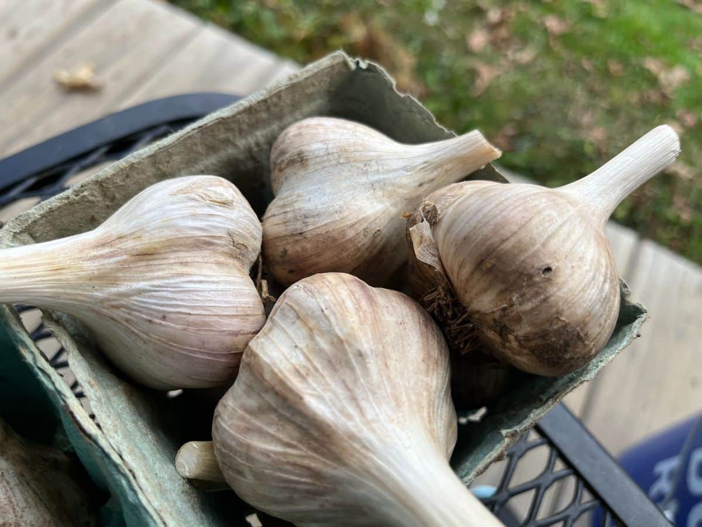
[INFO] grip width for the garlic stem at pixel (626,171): 1.1 cm
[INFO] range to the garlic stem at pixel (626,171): 27.3 cm
